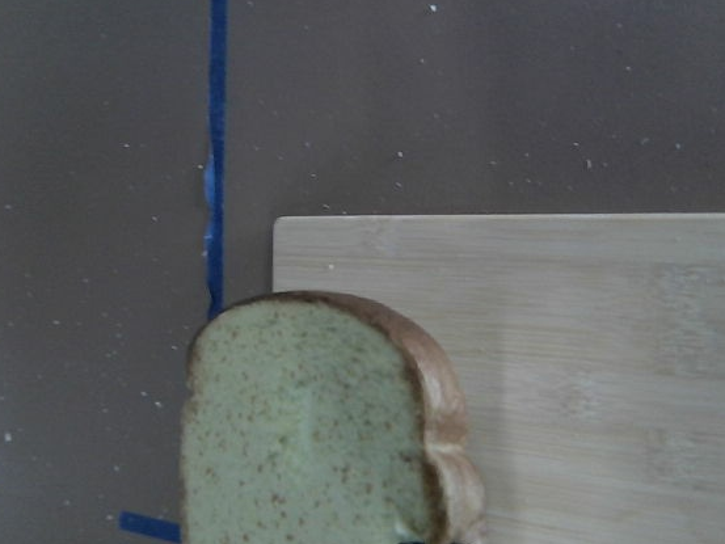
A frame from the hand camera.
Quick one: depth of pixel (522,67)? I need it in cm. Just the number.

24.3

In this image, which is closer: pixel (72,190) or pixel (273,308)?

pixel (273,308)

Let me know the depth of pixel (160,378). I need it in cm. Just the number.

32.0

Distance of pixel (497,340) from camera < 10 cm?

no

Find the depth of pixel (321,38). I need it in cm. Just the number.

27.7

